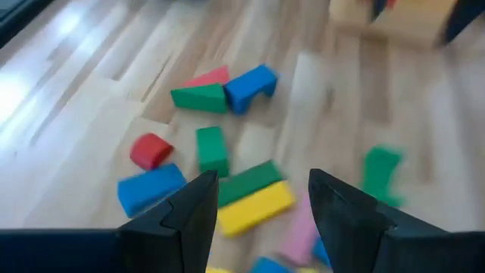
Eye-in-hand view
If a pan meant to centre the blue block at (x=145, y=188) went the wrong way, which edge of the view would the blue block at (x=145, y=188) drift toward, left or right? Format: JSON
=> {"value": "left"}
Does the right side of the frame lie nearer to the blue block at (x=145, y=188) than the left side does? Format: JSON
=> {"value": "no"}
